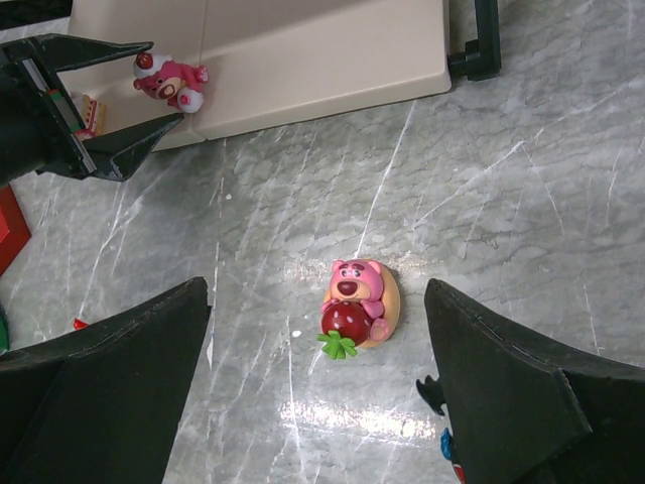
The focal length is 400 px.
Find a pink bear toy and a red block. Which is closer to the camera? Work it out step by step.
Pink bear toy: pixel (171, 81), depth ≈ 33.6 cm
Red block: pixel (16, 231), depth ≈ 48.0 cm
Comparison: 33.6 < 48.0
Closer to the camera: pink bear toy
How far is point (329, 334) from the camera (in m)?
0.239
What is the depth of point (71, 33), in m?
0.490
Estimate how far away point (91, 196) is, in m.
0.455
